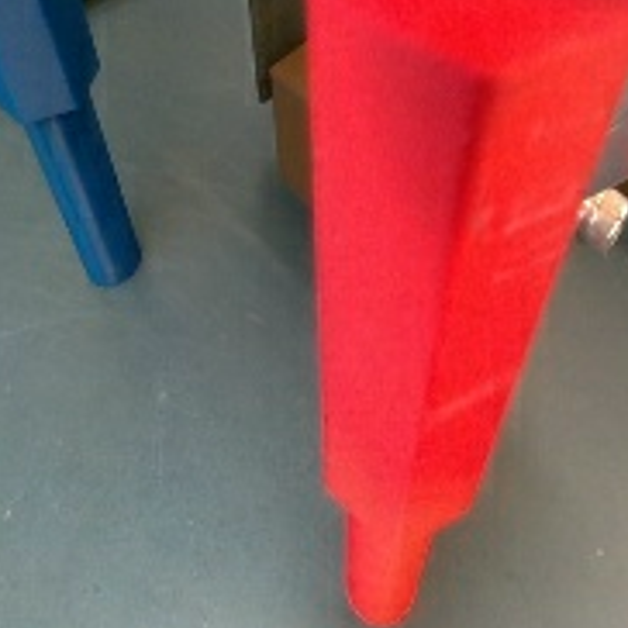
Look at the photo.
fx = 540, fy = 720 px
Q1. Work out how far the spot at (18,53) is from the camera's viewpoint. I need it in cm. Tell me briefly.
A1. The spot at (18,53) appears at a camera distance of 10.4cm.

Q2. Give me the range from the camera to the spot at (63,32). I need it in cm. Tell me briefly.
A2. The spot at (63,32) appears at a camera distance of 10.7cm.

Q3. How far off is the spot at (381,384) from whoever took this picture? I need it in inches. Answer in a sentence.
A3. The spot at (381,384) has a depth from the camera of 2.0in.

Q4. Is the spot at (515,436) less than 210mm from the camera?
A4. Yes

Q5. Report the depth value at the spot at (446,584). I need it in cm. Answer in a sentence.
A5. In camera coordinates, the spot at (446,584) has a depth of 11.3cm.

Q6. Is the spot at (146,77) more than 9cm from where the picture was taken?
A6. Yes

